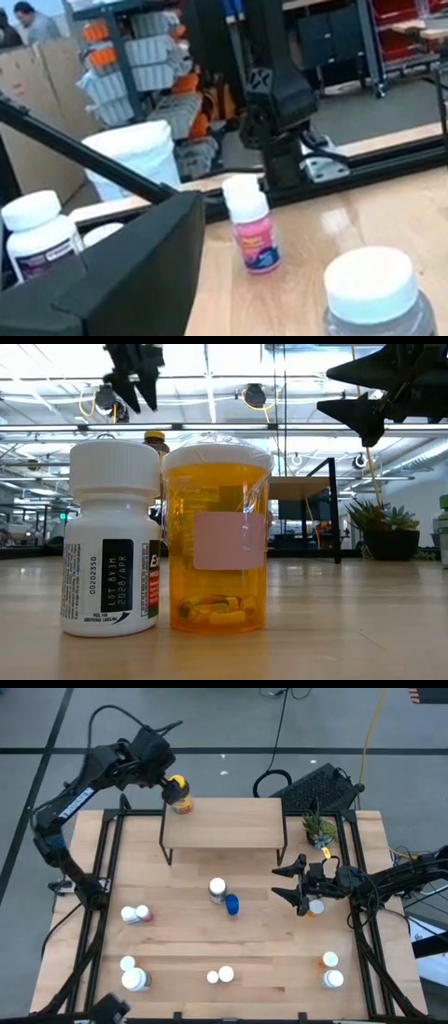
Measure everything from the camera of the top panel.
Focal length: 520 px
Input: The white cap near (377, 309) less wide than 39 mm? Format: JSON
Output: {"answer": false}
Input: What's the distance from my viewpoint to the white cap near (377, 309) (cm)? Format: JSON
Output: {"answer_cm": 26.7}
